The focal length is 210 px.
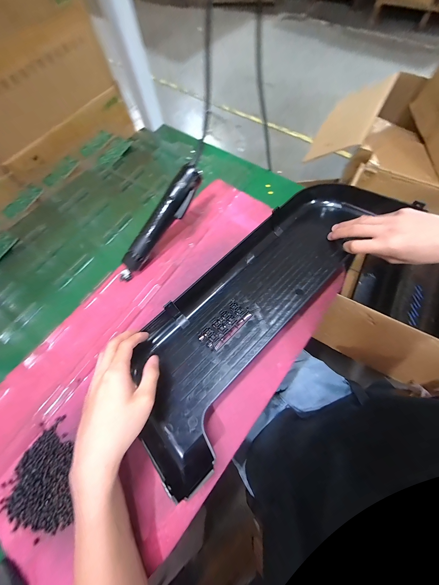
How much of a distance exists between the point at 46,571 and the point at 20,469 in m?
0.115

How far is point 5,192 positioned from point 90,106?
445mm

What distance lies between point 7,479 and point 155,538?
213 millimetres

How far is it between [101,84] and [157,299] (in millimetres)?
960

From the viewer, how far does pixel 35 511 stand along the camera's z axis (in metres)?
0.261

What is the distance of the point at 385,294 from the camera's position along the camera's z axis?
808mm

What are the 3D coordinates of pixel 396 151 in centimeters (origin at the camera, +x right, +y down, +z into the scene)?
(68.2, -54.6, 82.6)

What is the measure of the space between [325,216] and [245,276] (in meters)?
0.191

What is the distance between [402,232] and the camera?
0.286m

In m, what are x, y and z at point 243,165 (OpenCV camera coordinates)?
(0.054, -0.285, 0.479)

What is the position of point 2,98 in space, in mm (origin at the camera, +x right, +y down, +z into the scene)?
(-628, -561, 619)

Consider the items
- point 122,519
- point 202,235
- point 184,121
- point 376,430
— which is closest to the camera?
point 122,519

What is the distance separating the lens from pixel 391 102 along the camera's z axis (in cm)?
107.2

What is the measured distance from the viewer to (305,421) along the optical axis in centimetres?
40.0

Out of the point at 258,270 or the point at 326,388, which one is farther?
the point at 326,388

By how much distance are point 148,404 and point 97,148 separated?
23.58 inches

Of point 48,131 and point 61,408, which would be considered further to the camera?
point 48,131

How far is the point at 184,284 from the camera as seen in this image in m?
0.378

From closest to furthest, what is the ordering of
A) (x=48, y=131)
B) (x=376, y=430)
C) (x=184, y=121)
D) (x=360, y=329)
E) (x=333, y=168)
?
1. (x=376, y=430)
2. (x=360, y=329)
3. (x=48, y=131)
4. (x=333, y=168)
5. (x=184, y=121)

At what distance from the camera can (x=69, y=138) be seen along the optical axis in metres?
0.797

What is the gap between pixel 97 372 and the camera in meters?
0.247

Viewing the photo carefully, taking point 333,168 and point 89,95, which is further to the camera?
point 333,168

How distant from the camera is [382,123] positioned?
909 mm
